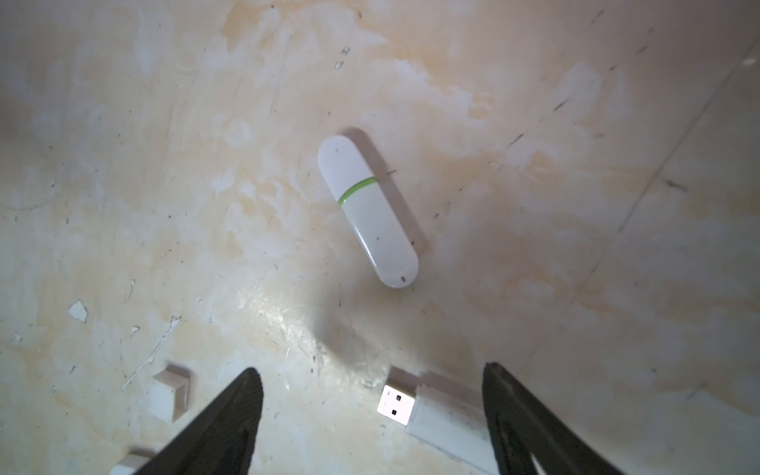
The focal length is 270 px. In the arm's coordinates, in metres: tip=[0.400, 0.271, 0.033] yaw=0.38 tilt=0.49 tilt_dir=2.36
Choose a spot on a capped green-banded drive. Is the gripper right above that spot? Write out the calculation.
Capped green-banded drive: pixel (365, 209)
Going straight down, the gripper lands at: (380, 358)
Offset right in the picture ≈ -0.005 m
Offset up in the picture ≈ 0.058 m
Picture right, in the arm's axes = (cos(yaw), sin(yaw)) = (cos(0.38), sin(0.38)) = (0.929, 0.371)
Picture up, in the arm's axes = (-sin(yaw), cos(yaw)) = (-0.371, 0.929)
Move = offset right · picture right + offset up · picture up = -0.005 · (0.929, 0.371) + 0.058 · (-0.371, 0.929) = (-0.026, 0.052) m
Target = tip + move = (0.400, 0.271) + (-0.026, 0.052) = (0.374, 0.323) m
Length of the move = √((-0.026)² + 0.052²) = 0.058 m
Lined up (within 0.02 m)? 0.058 ≥ 0.02, so no
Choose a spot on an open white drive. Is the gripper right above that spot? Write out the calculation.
Open white drive: pixel (443, 414)
Going straight down, the gripper lands at: (380, 358)
Offset right in the picture ≈ 0.025 m
Offset up in the picture ≈ -0.015 m
Picture right, in the arm's axes = (cos(yaw), sin(yaw)) = (cos(0.38), sin(0.38)) = (0.929, 0.371)
Picture up, in the arm's axes = (-sin(yaw), cos(yaw)) = (-0.371, 0.929)
Move = offset right · picture right + offset up · picture up = 0.025 · (0.929, 0.371) + (-0.015) · (-0.371, 0.929) = (0.029, -0.005) m
Target = tip + move = (0.400, 0.271) + (0.029, -0.005) = (0.429, 0.266) m
Length of the move = √(0.029² + (-0.005)²) = 0.029 m
Lined up (within 0.02 m)? 0.029 ≥ 0.02, so no
